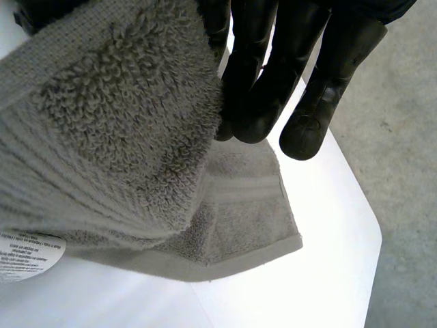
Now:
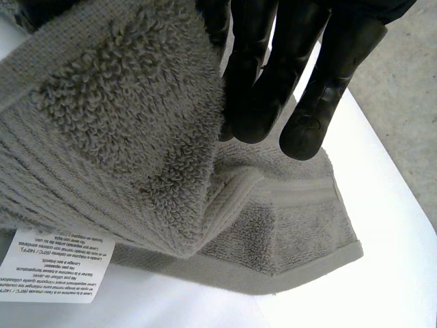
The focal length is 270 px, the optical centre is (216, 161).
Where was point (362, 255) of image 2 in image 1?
[301, 246]
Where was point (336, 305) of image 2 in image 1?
[270, 290]
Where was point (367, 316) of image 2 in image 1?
[299, 300]
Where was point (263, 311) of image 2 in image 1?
[197, 296]
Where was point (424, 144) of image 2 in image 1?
[373, 146]
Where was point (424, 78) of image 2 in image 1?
[374, 86]
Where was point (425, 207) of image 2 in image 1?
[372, 203]
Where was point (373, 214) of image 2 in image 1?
[319, 210]
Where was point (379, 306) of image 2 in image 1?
[313, 291]
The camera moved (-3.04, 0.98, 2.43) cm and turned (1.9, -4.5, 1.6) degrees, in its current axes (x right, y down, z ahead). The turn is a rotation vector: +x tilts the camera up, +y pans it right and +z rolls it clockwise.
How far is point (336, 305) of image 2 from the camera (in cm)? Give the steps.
Same point in image 1: (270, 290)
Lens distortion: small
With the camera's turn undone = (270, 290) rotated by (-1.9, 4.5, -1.6) degrees = (297, 302)
Shift in x = 297 - 336 = -39 px
Pixels from centre = 297 - 216 = 81 px
Depth = (focal length × move right - pixels from centre × move ahead) / shift = (270 × (-3.04) - 81 × 2.43) / (-39) = (-820.8 - 196.83) / (-39) = -1017.63 / (-39) = 26.1 cm
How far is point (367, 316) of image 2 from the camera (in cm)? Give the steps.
Same point in image 1: (299, 300)
Lens distortion: small
With the camera's turn undone = (299, 300) rotated by (-1.9, 4.5, -1.6) degrees = (329, 313)
Shift in x = 329 - 367 = -38 px
Pixels from centre = 329 - 216 = 113 px
Depth = (focal length × move right - pixels from centre × move ahead) / shift = (270 × (-3.04) - 113 × 2.43) / (-38) = (-820.8 - 274.59) / (-38) = -1095.39 / (-38) = 28.8 cm
